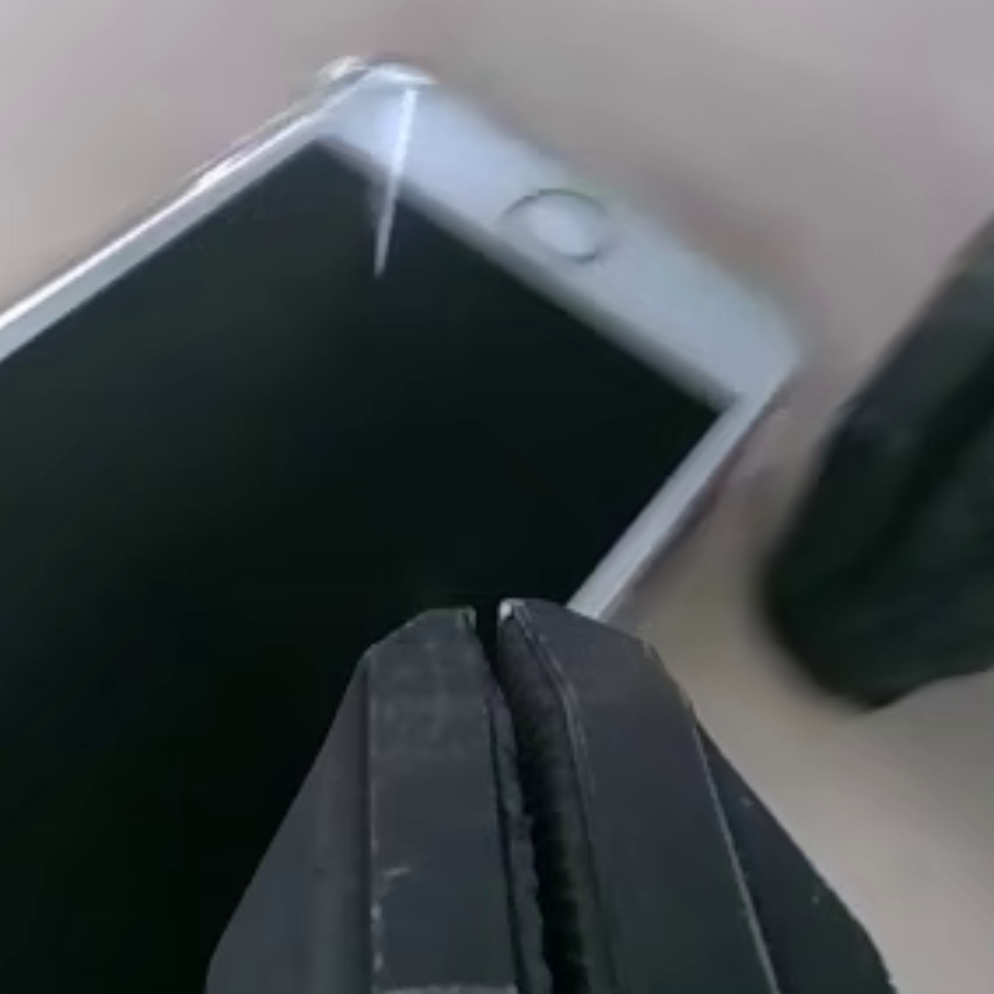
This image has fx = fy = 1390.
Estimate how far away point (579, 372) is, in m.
0.139
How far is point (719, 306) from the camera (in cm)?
14.8
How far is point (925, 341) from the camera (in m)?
0.118
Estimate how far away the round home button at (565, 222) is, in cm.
15.0
